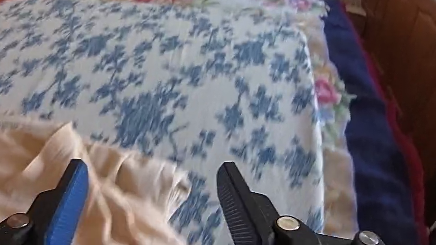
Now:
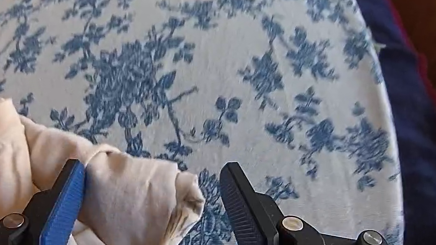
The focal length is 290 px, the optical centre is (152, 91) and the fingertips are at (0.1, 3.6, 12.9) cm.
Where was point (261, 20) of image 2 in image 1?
[234, 81]
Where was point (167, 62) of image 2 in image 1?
[169, 108]
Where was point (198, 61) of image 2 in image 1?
[190, 108]
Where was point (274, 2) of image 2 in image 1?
[246, 67]
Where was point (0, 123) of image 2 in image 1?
[68, 136]
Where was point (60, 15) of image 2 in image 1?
[90, 68]
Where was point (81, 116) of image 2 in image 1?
[113, 138]
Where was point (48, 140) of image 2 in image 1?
[98, 149]
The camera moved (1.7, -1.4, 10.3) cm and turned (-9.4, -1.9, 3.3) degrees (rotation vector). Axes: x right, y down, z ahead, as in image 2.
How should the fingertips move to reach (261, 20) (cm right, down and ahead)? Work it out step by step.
Match in image 1: (234, 81)
Lens distortion: too large to triangulate
Depth ≈ 22.1 cm
Right of the camera ≈ 8.9 cm
Down from the camera ≈ -5.8 cm
Offset = (right, down, depth) - fingertips = (8.9, -5.8, 22.1) - (0.1, 3.6, 12.9) = (8.8, -9.4, 9.2) cm
If I closed now, would that point be between the fingertips? no
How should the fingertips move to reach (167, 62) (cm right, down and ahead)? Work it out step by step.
Match in image 1: (169, 108)
Lens distortion: small
With the camera's turn undone = (169, 108) rotated by (9.4, 1.9, -3.3) degrees = (178, 59)
Disparity in x = 178 - 167 = 11 px
Pixels from centre = 178 - 152 = 26 px
Depth = (focal length × move right - pixels from centre × move ahead) / disparity = (290 × 1.7 - 26 × 10.3) / 11 = (493 - 267.8) / 11 = 225.2 / 11 = 20.5 cm
Right of the camera = (x - centre x) × depth / focal length = (167 - 152) × 20.5 / 290 = 1.1 cm
Down from the camera = (y - centre y) × depth / focal length = (62 - 91) × 20.5 / 290 = -2.0 cm
Offset = (right, down, depth) - fingertips = (1.1, -2.0, 20.5) - (0.1, 3.6, 12.9) = (1.0, -5.6, 7.6) cm
If I closed now, would that point be between the fingertips? no
